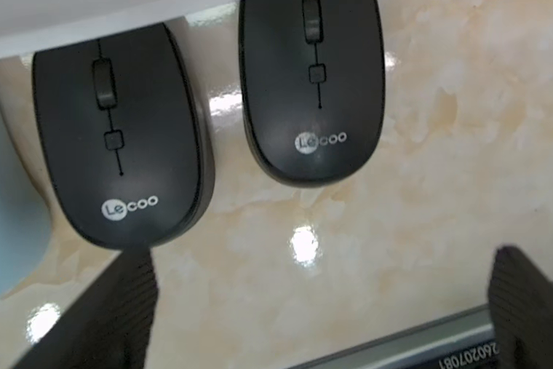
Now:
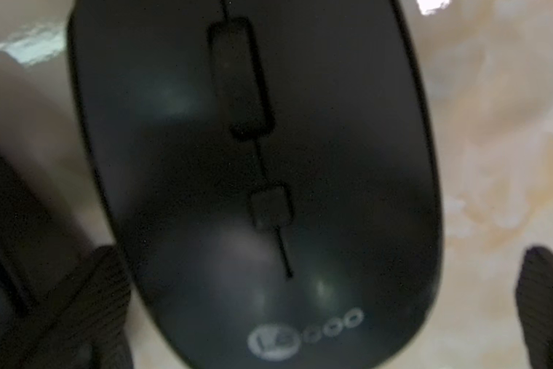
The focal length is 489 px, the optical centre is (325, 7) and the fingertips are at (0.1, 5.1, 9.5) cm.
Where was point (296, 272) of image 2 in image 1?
[323, 106]
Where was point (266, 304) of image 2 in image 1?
[307, 122]
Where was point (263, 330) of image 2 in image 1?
[303, 135]
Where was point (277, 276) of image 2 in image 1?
[314, 107]
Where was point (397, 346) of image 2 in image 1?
[356, 167]
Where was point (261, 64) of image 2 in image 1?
[321, 14]
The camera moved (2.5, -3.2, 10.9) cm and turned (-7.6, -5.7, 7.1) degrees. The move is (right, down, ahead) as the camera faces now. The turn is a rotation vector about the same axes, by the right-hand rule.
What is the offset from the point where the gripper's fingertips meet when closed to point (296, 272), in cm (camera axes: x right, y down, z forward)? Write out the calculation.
In image 1: (323, 106)
Lens distortion: small
Without the rotation = (323, 106) rotated by (7.6, 5.7, -7.1) degrees = (379, 37)
Parallax in y = 37 - 272 = -235 px
Pixels from centre = 37 - 7 = 30 px
Depth = (focal length * move down - pixels from centre * move ahead) / parallax = (489 * (-3.2) - 30 * 10.9) / (-235) = (-1564.8 - 327) / (-235) = -1891.8 / (-235) = 8.1 cm
Right of the camera ~ -0.5 cm
Down from the camera ~ 4.1 cm
Offset = (right, down, depth) - fingertips = (-0.5, 4.1, 8.1) - (0.1, 5.1, 9.5) = (-0.6, -1.0, -1.4) cm
Is that point where the fingertips would close? maybe
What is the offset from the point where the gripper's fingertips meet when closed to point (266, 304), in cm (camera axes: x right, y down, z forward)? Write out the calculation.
In image 1: (307, 122)
Lens distortion: small
Without the rotation = (307, 122) rotated by (7.6, 5.7, -7.1) degrees = (366, 54)
Parallax in y = 54 - 304 = -250 px
Pixels from centre = 54 - 7 = 47 px
Depth = (focal length * move down - pixels from centre * move ahead) / parallax = (489 * (-3.2) - 47 * 10.9) / (-250) = (-1564.8 - 512.3) / (-250) = -2077.1 / (-250) = 8.3 cm
Right of the camera ~ -1.0 cm
Down from the camera ~ 4.7 cm
Offset = (right, down, depth) - fingertips = (-1.0, 4.7, 8.3) - (0.1, 5.1, 9.5) = (-1.1, -0.4, -1.2) cm
Is that point where the fingertips would close? yes
